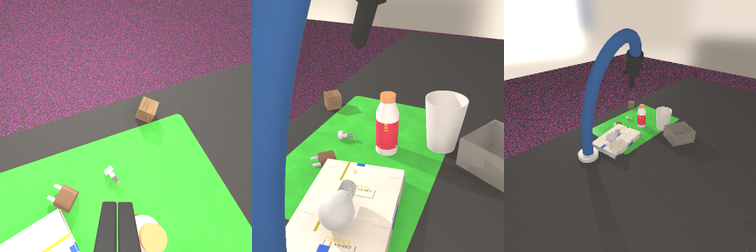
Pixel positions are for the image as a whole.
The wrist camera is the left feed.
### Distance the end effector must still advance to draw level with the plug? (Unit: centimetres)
19.0cm

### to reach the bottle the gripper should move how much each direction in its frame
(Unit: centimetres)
3.8cm right, 6.6cm down, 8.8cm forward

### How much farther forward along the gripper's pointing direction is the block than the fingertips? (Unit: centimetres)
27.4cm

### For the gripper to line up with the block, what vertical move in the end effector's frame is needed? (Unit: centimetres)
8.8cm up

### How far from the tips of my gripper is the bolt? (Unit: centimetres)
22.8cm

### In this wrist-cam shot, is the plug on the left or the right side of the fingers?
left

